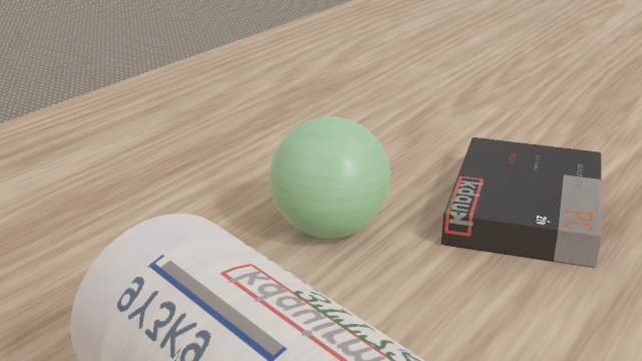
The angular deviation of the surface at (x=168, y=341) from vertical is 39°.
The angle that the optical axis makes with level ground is 24°.
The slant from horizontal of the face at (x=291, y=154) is 52°.
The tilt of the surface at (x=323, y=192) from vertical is 12°.
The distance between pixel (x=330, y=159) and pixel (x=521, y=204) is 6.8 cm.
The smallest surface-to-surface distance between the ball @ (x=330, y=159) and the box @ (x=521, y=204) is 1.9 cm.
